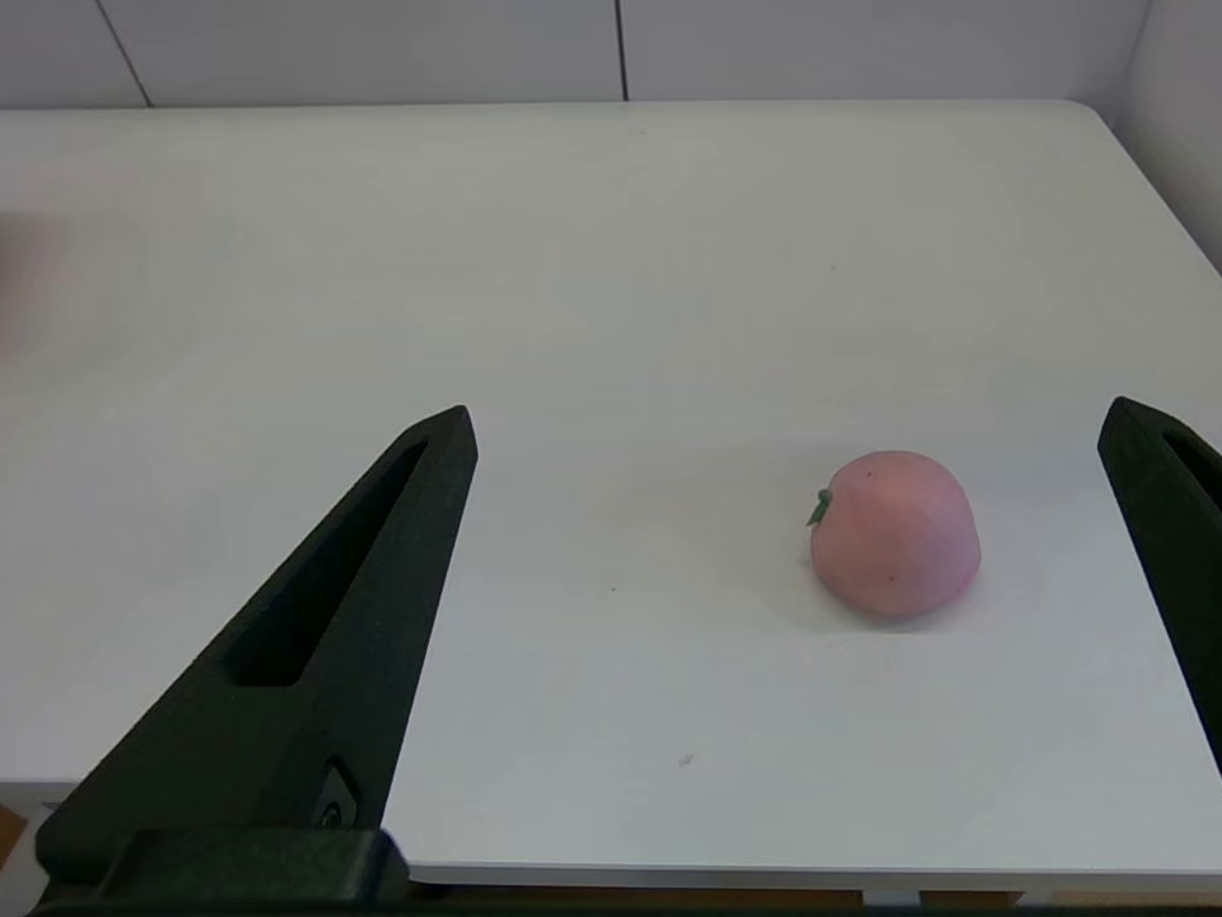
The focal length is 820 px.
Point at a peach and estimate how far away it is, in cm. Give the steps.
Location: (898, 533)
Edges: (868, 455), (914, 618)
Size in pixels = √((914 − 868)² + (618 − 455)²) = 169 px
Actual size ≈ 5.8 cm
Depth = focal length × actual size / size in pixels = 820 × 5.8 / 169 = 28.1 cm
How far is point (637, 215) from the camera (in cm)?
52.0
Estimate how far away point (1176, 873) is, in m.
0.22
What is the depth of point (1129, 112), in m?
0.63
